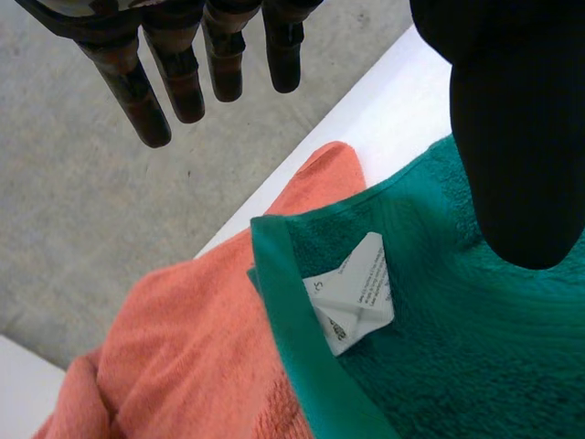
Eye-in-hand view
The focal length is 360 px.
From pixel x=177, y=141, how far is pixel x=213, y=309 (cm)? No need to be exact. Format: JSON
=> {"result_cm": 33}
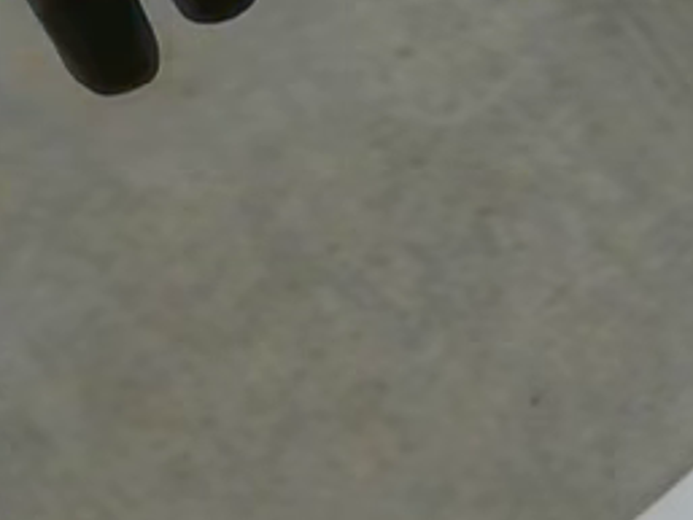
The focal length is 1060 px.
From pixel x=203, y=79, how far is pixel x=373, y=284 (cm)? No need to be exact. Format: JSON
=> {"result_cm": 16}
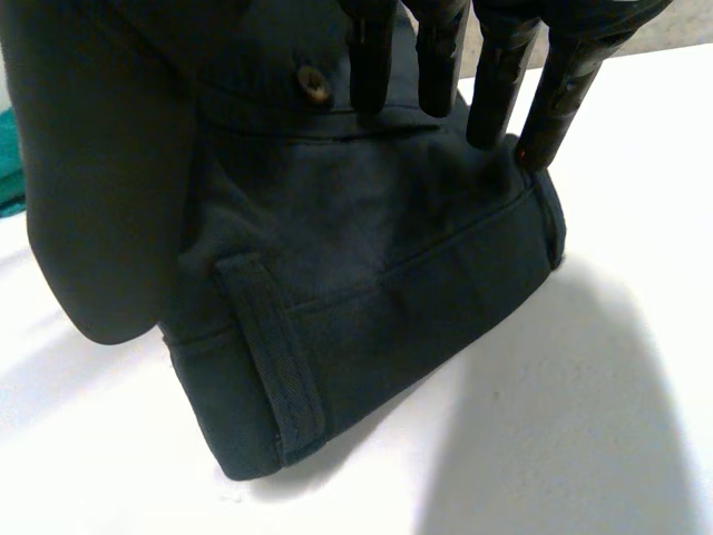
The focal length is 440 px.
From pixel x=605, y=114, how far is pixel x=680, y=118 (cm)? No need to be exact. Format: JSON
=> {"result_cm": 5}
